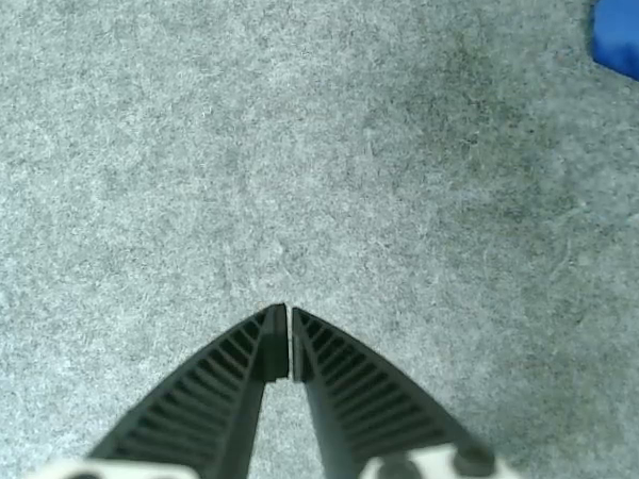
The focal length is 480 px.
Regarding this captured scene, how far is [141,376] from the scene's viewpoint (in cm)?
27.9

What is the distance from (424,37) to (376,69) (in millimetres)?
29

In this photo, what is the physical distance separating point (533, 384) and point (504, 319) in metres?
0.038

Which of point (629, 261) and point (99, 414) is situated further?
point (99, 414)

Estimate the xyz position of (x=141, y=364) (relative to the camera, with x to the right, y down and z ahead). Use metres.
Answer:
(-0.103, 0.072, 0.278)

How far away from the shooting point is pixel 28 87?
27.2 centimetres

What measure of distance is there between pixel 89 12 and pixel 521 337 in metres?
0.294

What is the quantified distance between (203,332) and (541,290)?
184mm

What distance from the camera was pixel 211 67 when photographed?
0.854 ft

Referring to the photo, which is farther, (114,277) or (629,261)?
(114,277)

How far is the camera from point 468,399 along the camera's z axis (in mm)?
261

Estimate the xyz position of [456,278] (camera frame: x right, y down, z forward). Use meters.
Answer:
(0.073, 0.021, 0.257)

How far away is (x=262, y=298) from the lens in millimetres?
268

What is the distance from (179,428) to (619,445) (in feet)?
0.856

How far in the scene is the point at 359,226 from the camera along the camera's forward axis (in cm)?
26.0

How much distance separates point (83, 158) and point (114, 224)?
41mm

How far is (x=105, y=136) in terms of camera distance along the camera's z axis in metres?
0.270

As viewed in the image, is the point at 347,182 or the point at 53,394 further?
the point at 53,394

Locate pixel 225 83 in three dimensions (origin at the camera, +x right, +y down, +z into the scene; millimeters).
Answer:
(-51, -85, 261)

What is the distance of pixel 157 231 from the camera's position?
0.890ft

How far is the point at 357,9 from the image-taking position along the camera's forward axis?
0.826 feet
